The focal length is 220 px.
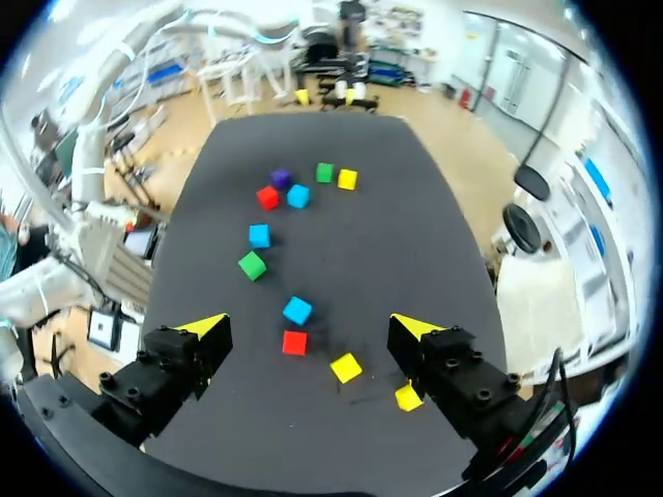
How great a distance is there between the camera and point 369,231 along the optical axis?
0.405 m

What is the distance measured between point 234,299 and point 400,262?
291 mm

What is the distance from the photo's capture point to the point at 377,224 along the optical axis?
1.361 feet

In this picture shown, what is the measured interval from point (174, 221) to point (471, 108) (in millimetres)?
5070

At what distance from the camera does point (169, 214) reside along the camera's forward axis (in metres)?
1.394

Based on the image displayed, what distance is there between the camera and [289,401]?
249mm

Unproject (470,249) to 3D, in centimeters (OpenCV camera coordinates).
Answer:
(33.4, 1.7, 39.2)

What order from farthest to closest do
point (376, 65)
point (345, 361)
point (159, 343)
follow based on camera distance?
1. point (376, 65)
2. point (345, 361)
3. point (159, 343)

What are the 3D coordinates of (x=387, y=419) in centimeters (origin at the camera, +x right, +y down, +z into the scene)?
(10.5, 26.7, 23.1)

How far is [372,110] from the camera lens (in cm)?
225.6

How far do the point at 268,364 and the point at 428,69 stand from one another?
16.802 feet

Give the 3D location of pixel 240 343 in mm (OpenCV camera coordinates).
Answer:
(-115, 154, 291)

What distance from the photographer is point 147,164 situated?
1.750m

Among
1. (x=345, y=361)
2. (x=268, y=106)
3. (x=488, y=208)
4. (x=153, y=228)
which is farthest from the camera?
(x=268, y=106)

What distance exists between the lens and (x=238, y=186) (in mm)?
459

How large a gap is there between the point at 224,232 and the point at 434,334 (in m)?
0.396

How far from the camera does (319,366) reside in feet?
0.917

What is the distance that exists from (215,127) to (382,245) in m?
0.649

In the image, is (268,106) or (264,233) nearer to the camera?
(264,233)

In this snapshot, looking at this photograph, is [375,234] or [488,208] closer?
[375,234]

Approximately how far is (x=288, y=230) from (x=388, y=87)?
395.5 cm

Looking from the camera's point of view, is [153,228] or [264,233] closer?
[264,233]

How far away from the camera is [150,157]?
1807mm
